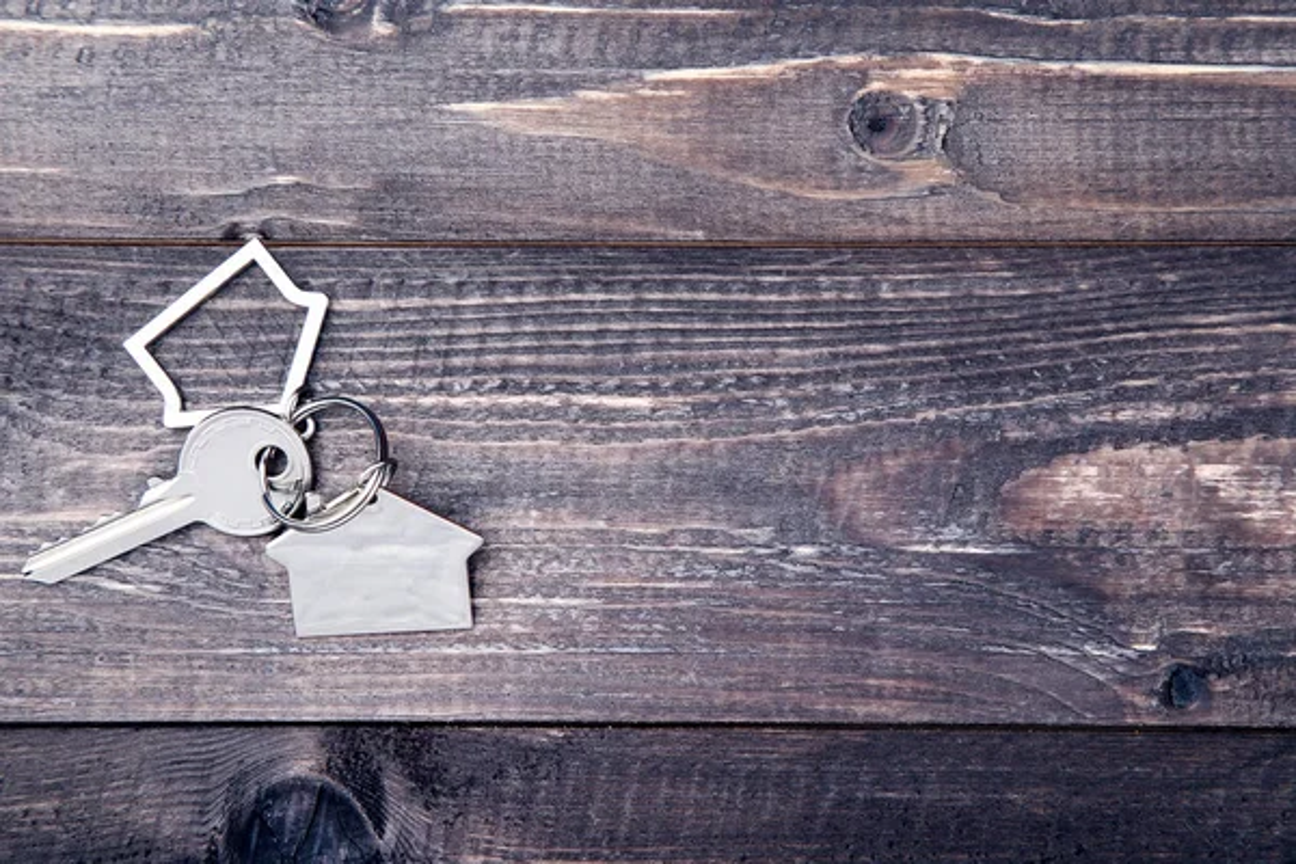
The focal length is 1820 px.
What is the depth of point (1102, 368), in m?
0.33
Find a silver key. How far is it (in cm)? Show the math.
Pixel: (193, 493)
Endpoints: (29, 577), (301, 439)
Size in the image = sqrt((301 - 29)^2 + (577 - 439)^2) = 305 px
Physical size ≈ 5.4 cm
Depth = focal length * physical size / size in the image = 1820 * 5.4 / 305 = 32.2 cm
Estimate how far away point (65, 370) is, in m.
0.33
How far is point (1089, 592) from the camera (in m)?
0.33
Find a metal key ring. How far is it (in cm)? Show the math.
Pixel: (346, 497)
Endpoints: (301, 530), (372, 413)
Size in the image = sqrt((372 - 301)^2 + (530 - 413)^2) = 137 px
Physical size ≈ 2.4 cm
Depth = focal length * physical size / size in the image = 1820 * 2.4 / 137 = 31.9 cm
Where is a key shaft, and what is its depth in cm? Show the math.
Pixel: (111, 538)
Endpoints: (24, 575), (195, 502)
Size in the image = sqrt((195 - 24)^2 + (575 - 502)^2) = 186 px
Physical size ≈ 3.3 cm
Depth = focal length * physical size / size in the image = 1820 * 3.3 / 186 = 32.3 cm
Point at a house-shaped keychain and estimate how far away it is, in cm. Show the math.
Pixel: (379, 573)
Endpoints: (288, 577), (467, 567)
Size in the image = sqrt((467 - 288)^2 + (577 - 567)^2) = 179 px
Physical size ≈ 3.2 cm
Depth = focal length * physical size / size in the image = 1820 * 3.2 / 179 = 32.5 cm
